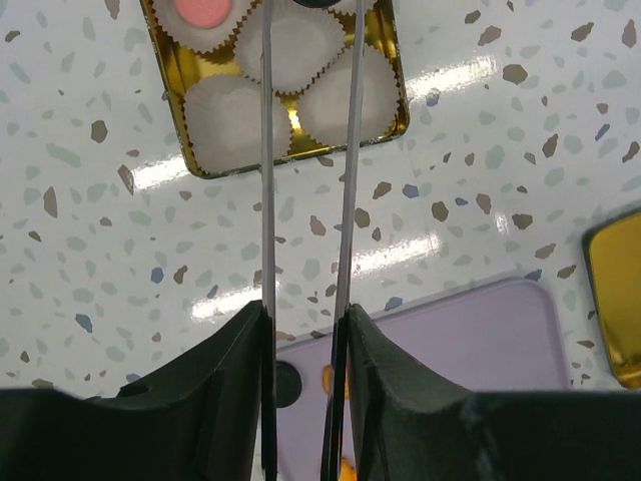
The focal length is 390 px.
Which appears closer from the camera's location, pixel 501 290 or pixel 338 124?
pixel 338 124

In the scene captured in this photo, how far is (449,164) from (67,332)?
395 millimetres

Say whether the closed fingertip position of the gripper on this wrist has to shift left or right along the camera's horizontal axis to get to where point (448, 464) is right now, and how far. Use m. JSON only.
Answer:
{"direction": "right", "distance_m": 0.021}

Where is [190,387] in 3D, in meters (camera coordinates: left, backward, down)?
(0.025, -0.072, 0.027)

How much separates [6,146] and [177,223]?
15.9cm

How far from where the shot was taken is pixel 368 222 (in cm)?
35.5

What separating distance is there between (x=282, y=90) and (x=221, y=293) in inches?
7.49

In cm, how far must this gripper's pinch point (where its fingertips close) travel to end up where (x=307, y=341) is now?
24.2

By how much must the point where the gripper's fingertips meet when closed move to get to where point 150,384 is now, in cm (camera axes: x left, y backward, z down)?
(2.5, 7.5, 0.2)

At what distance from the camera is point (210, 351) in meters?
0.09

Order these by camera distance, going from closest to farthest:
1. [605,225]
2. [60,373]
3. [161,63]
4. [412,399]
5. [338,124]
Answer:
[412,399] → [161,63] → [338,124] → [605,225] → [60,373]

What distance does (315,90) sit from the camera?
0.31 m

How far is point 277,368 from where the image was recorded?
1.228ft

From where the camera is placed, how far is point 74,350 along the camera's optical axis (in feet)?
1.25

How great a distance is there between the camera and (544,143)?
34.1 centimetres

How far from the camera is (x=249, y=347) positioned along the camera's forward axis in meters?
0.11

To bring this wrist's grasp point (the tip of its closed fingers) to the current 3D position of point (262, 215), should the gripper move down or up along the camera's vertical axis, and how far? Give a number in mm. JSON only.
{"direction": "up", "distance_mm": 49}

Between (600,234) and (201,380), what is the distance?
392 millimetres

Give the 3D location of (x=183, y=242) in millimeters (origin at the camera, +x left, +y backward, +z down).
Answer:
(131, -357, -1)

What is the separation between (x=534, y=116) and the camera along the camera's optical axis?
0.34 metres

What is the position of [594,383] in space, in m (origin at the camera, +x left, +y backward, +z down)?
(-0.275, -0.397, 0.144)

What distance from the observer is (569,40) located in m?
0.32

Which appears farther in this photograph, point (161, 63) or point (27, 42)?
point (27, 42)

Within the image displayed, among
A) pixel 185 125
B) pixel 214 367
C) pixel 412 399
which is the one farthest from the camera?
pixel 185 125

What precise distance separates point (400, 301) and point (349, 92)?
0.19m

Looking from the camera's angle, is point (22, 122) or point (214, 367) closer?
point (214, 367)

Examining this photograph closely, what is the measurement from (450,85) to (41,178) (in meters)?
0.37
